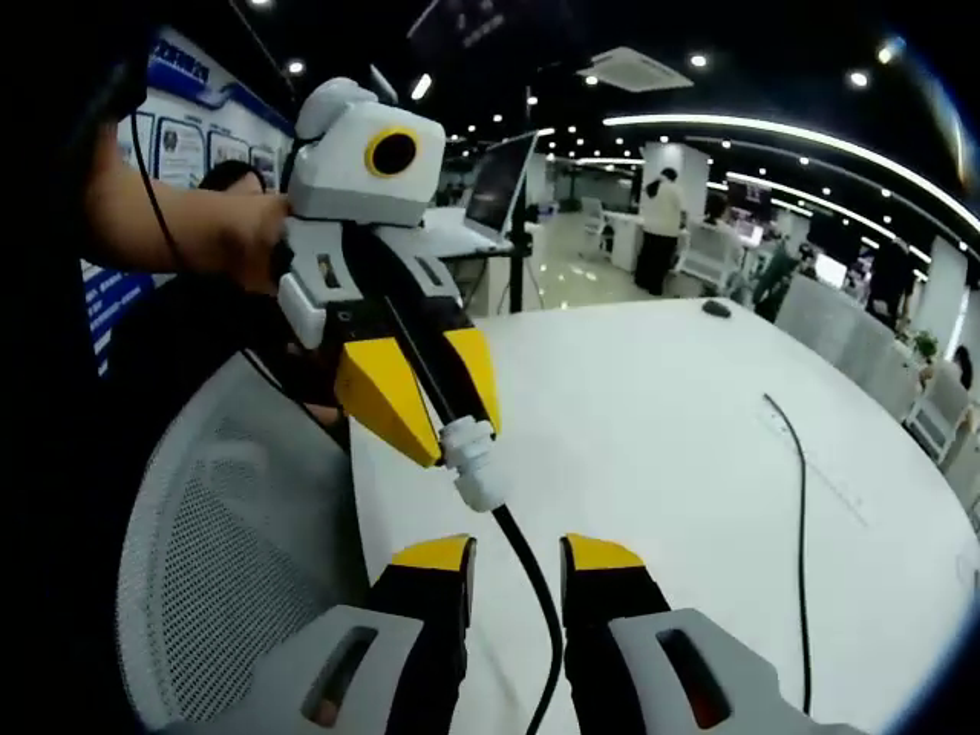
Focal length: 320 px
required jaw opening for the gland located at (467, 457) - 16 millimetres
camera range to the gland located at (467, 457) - 104 millimetres
